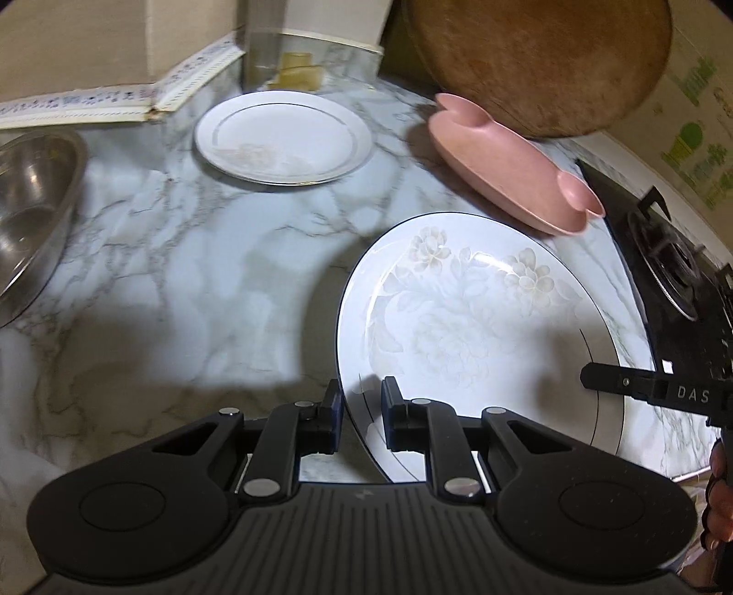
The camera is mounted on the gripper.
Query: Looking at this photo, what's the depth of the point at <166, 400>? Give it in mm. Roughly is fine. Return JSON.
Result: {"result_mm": 152}
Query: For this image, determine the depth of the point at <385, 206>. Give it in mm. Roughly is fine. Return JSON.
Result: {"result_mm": 263}
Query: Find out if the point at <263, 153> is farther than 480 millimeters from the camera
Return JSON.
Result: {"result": false}
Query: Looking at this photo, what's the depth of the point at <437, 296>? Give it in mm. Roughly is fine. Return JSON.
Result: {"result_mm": 207}
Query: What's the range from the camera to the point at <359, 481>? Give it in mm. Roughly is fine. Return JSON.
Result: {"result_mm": 157}
